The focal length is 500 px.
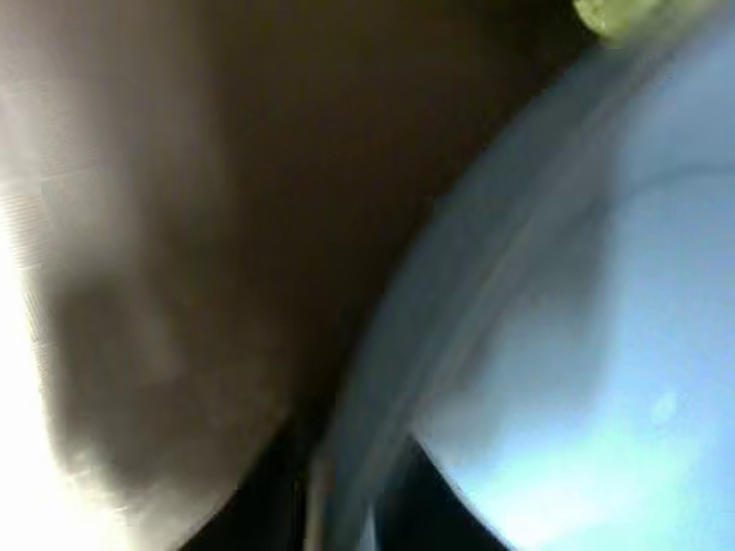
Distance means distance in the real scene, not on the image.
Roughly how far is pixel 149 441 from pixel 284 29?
7.3 centimetres

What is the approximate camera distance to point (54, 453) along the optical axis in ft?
0.27

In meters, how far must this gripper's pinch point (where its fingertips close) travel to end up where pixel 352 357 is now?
0.02

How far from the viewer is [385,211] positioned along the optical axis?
3.55 inches

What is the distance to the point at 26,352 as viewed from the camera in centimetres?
7.4

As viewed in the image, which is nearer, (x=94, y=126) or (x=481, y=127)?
(x=94, y=126)

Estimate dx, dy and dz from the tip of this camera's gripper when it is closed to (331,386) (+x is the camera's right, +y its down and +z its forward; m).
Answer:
(0.000, -0.013, 0.000)

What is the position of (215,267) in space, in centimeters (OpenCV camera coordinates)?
(-2.6, -0.1, 8.2)

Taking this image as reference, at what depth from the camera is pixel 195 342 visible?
0.08m

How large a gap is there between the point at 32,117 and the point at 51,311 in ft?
0.10

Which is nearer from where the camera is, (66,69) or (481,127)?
(66,69)

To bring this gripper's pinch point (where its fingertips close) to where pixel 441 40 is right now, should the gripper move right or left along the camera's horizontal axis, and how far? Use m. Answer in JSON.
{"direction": "right", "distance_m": 0.020}

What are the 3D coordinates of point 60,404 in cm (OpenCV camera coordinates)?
(-5.1, 2.2, 7.9)

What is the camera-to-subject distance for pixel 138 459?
0.09m

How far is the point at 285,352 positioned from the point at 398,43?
5.7 centimetres

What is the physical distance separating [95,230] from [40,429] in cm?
3.5

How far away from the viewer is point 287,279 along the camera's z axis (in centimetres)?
8.7

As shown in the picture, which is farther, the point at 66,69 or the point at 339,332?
the point at 339,332

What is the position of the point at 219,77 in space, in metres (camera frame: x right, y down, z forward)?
(-0.023, -0.030, 0.074)

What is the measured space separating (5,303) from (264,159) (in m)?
0.05

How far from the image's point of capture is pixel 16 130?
0.07 m

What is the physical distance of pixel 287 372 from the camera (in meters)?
0.09

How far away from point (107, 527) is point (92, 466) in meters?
0.01

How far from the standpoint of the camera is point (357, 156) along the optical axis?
0.09 m
